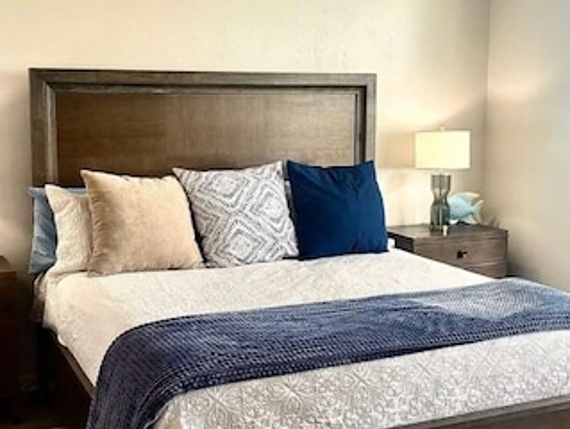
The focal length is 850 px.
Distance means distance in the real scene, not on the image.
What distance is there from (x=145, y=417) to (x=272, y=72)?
8.61ft

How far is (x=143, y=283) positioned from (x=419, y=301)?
3.77 ft

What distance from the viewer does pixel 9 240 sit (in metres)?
4.21

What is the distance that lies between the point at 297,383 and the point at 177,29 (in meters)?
2.42

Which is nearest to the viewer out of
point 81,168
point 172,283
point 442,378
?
point 442,378

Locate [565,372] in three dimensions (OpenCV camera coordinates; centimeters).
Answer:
(100, 56, 302)

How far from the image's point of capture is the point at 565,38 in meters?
4.63

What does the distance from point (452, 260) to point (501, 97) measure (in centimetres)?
111

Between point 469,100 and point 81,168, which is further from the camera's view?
point 469,100

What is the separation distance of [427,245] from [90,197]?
188 centimetres

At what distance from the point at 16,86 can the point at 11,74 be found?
0.21 feet

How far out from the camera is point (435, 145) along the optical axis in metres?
4.76

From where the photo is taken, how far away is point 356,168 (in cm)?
439

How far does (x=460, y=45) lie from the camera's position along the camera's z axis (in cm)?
516

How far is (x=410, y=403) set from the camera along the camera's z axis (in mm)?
2747

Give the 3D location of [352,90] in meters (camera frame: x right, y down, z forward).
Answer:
(0.39, -0.71, 4.82)

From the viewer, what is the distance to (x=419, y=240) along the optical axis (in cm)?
464

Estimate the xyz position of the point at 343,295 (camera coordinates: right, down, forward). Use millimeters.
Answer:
(235, 322, 3375)

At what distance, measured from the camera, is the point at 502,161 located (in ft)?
17.0

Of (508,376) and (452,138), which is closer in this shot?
(508,376)

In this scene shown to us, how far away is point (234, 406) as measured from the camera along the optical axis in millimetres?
2514

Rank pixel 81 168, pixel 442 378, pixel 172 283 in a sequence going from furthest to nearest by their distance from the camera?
pixel 81 168
pixel 172 283
pixel 442 378

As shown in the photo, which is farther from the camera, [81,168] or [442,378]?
[81,168]
